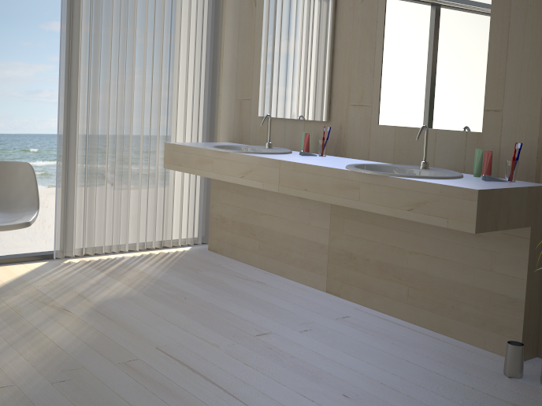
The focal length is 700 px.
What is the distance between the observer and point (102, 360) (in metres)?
2.85

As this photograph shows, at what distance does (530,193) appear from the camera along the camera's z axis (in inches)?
120

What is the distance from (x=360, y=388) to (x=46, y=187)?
12548 mm

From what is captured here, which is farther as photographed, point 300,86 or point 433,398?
point 300,86

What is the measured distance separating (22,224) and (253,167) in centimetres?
128

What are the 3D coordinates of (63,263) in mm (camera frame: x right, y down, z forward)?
(-1308, 386, 4358)

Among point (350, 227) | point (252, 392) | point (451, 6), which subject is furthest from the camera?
point (350, 227)

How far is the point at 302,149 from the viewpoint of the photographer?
4.25m

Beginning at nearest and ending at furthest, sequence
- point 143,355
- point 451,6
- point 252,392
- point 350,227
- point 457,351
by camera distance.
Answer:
point 252,392, point 143,355, point 457,351, point 451,6, point 350,227

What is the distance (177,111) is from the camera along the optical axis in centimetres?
473

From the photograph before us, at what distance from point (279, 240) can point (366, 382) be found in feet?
5.42

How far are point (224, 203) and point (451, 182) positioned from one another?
2103 millimetres

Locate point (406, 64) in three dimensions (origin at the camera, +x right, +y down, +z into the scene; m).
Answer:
(0.72, -0.73, 3.72)

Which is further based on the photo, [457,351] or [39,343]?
[457,351]

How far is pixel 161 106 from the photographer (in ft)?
15.4

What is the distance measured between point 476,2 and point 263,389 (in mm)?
2070

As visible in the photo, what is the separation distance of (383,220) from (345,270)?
1.33 feet

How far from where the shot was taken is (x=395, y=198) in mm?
3136

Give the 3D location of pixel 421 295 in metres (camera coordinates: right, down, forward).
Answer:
(0.74, 0.45, 3.57)

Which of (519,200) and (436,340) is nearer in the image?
(519,200)

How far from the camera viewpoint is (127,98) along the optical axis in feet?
14.9

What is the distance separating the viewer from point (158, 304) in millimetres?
3648

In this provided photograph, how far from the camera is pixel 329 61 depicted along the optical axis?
4.12 m
